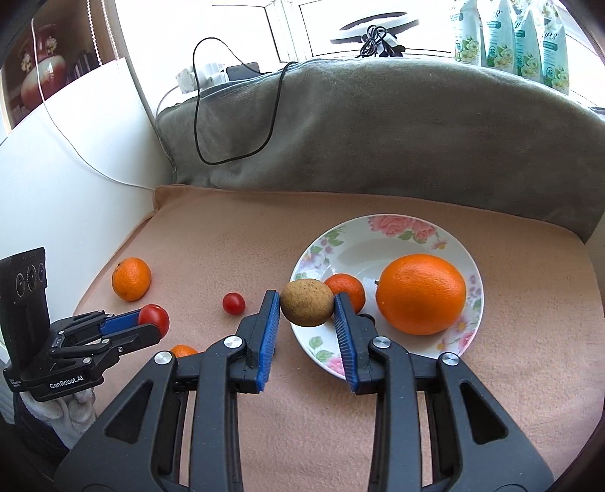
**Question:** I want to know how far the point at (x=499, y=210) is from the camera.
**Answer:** ~8.8 inches

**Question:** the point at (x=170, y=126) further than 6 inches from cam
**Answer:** yes

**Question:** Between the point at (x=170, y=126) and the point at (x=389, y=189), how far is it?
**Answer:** ~16.7 inches

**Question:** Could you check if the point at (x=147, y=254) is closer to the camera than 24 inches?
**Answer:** yes

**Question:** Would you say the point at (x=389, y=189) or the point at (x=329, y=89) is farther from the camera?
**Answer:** the point at (x=389, y=189)

